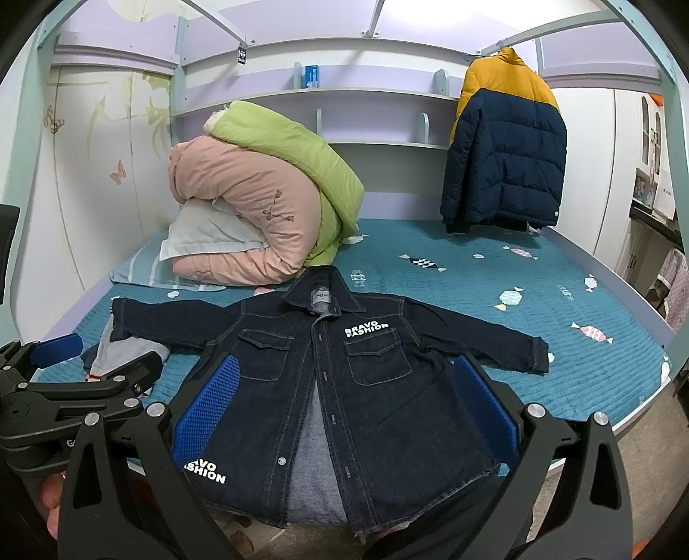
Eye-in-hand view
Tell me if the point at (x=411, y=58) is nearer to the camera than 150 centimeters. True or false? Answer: true
